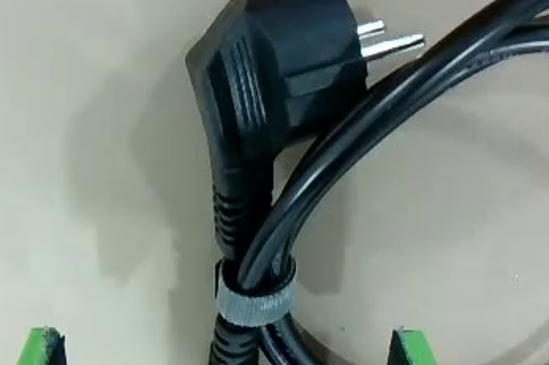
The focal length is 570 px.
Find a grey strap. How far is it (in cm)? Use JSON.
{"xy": [246, 312], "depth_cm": 14.3}
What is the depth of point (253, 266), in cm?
13.6
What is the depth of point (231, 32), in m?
0.117
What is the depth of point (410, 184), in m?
0.153
